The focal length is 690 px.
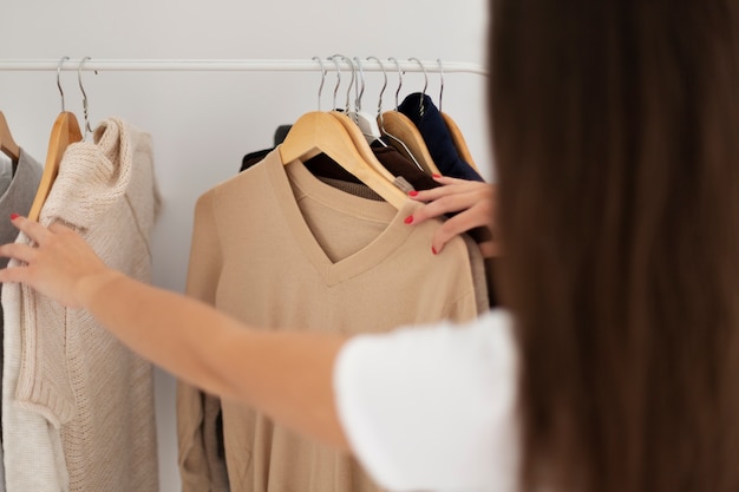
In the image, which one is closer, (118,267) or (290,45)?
(118,267)

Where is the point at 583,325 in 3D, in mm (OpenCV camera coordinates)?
(155, 57, 497)

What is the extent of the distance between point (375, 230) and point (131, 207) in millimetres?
390

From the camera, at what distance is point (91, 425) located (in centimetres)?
87

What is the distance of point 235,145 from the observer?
4.03 feet

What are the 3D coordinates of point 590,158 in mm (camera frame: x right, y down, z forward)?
(157, -62, 489)

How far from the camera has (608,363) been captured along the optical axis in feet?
1.63

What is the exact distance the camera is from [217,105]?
1214 mm

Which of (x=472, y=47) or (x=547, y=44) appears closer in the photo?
(x=547, y=44)

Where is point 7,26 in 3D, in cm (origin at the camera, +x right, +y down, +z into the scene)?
(-60, -36, 113)

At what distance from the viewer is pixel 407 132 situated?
3.12ft

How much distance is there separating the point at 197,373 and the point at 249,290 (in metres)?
0.39

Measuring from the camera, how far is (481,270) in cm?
80

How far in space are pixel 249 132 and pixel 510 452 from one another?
34.1 inches

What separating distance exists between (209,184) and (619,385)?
2.95 feet

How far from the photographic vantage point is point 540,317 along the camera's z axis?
1.62 ft

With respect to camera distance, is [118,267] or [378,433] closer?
[378,433]

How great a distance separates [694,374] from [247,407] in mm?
654

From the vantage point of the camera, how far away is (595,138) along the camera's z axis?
19.2 inches

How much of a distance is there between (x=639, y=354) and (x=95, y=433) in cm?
69

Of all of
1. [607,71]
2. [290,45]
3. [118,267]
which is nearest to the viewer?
[607,71]

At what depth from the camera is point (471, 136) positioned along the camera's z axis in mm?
1352

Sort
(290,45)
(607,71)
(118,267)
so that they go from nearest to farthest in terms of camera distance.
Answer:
(607,71)
(118,267)
(290,45)
